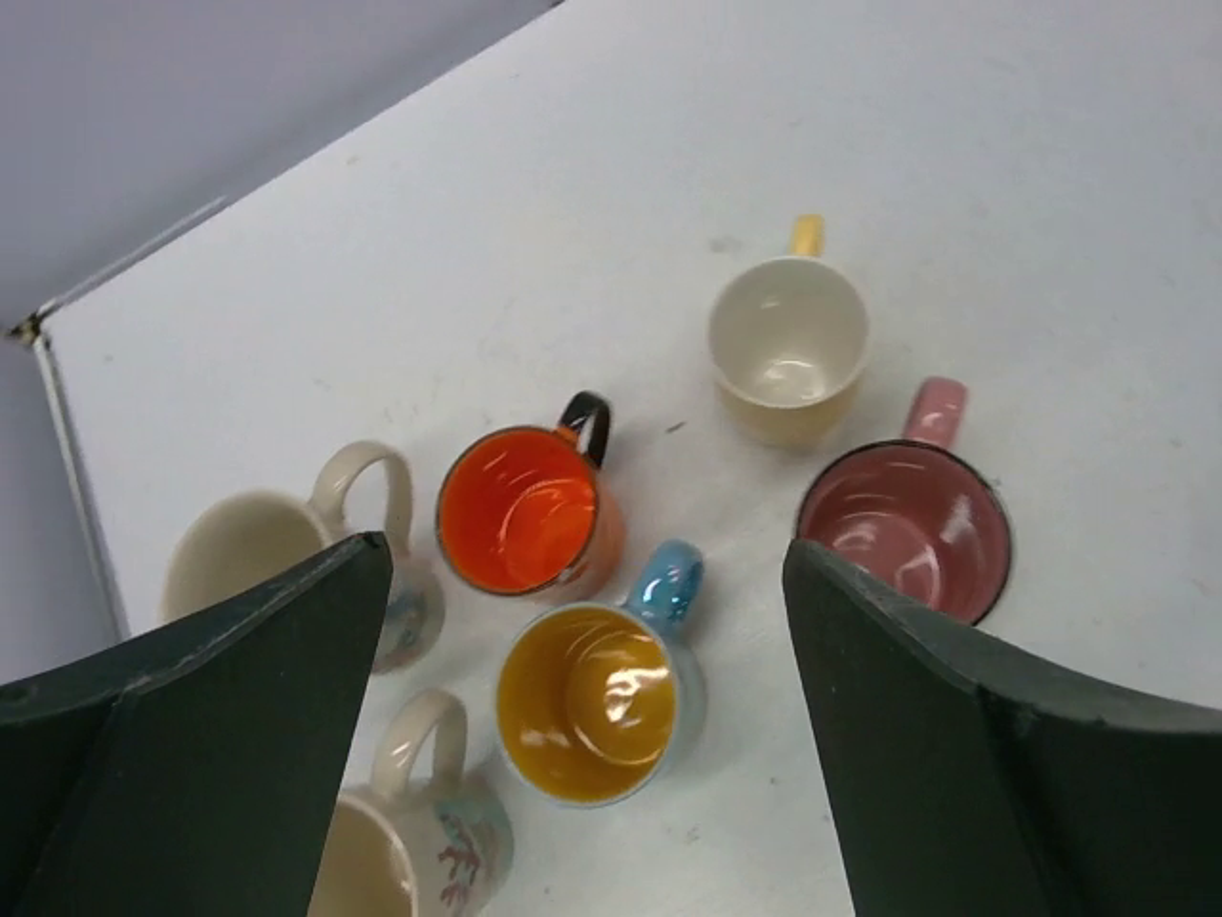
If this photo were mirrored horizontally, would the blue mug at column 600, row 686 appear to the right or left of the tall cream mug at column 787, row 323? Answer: Right.
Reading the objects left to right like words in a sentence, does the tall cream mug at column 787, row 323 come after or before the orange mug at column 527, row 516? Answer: After.
